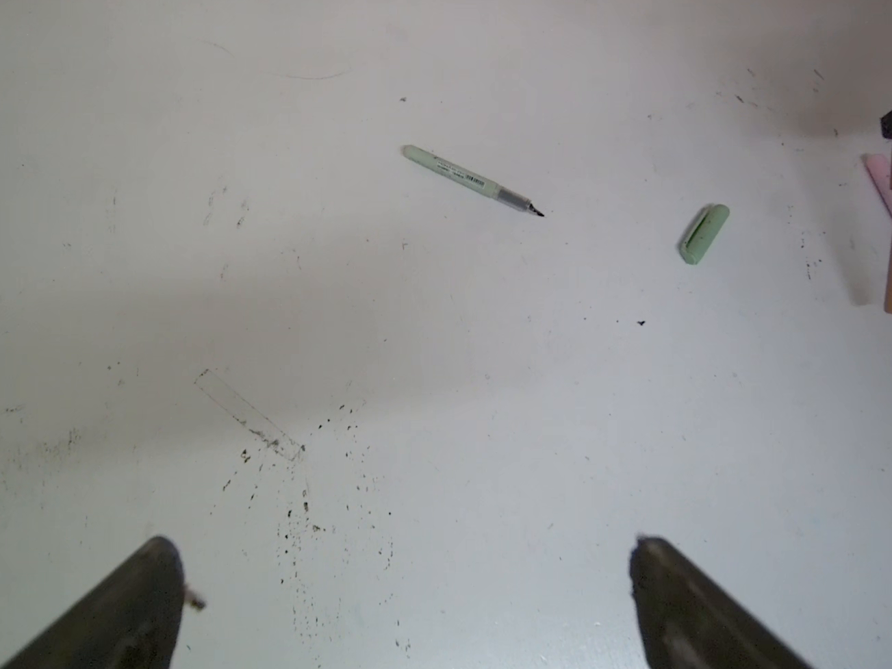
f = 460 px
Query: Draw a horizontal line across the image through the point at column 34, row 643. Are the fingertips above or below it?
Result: above
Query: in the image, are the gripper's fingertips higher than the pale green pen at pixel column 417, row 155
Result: no
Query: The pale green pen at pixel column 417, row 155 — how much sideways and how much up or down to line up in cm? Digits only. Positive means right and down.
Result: [0.7, -2.1]
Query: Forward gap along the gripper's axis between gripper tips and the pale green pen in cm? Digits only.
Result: 32.1
